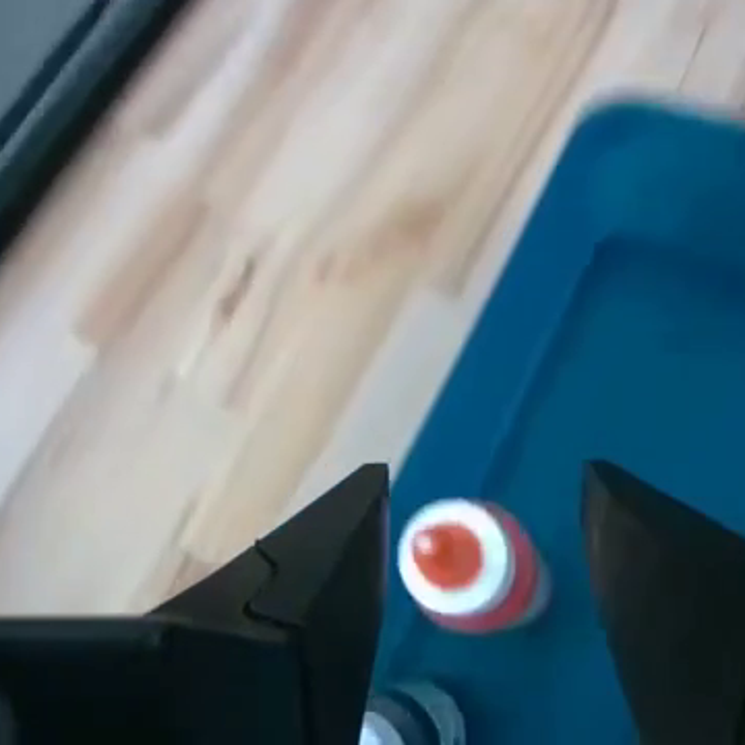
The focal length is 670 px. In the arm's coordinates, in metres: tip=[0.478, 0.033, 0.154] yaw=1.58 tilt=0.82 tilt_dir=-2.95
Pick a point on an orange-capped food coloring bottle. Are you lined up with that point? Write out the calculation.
Orange-capped food coloring bottle: at (472, 568)
Going straight down, the gripper lands at: (518, 563)
Offset right in the picture ~ -0.010 m
Offset up in the picture ~ -0.002 m
Picture right, in the arm's axes = (cos(yaw), sin(yaw)) = (cos(1.58), sin(1.58)) = (-0.009, 1.000)
Picture up, in the arm's axes = (-sin(yaw), cos(yaw)) = (-1.000, -0.009)
Move = offset right * picture right + offset up * picture up = -0.010 * (-0.009, 1.000) + (-0.002) * (-1.000, -0.009) = (0.002, -0.010) m
Goal = tip + move = (0.478, 0.033) + (0.002, -0.010) = (0.480, 0.023) m
Distance to move = sqrt(0.002**2 + (-0.010)**2) = 0.010 m
Lined up (within 0.02 m)? 0.010 < 0.02, so yes
